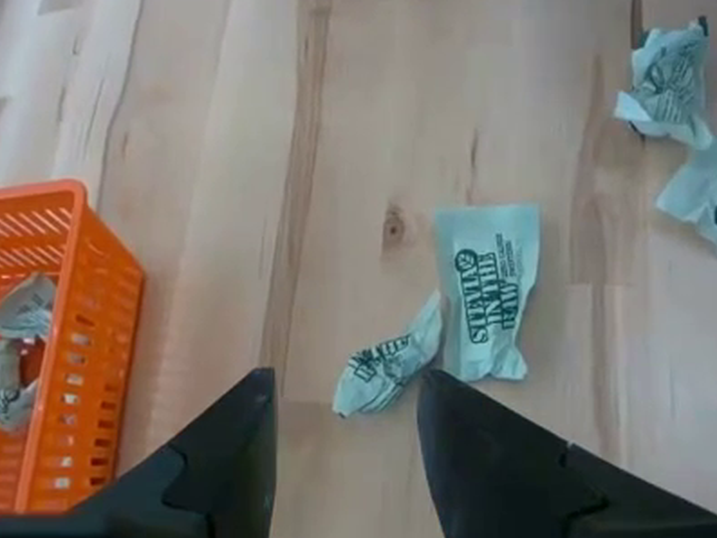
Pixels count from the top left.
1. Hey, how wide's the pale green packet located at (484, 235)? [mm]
27 millimeters.
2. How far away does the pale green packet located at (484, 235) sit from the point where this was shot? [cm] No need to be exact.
20 centimeters.
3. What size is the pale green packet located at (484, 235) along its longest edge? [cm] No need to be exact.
6 centimeters.
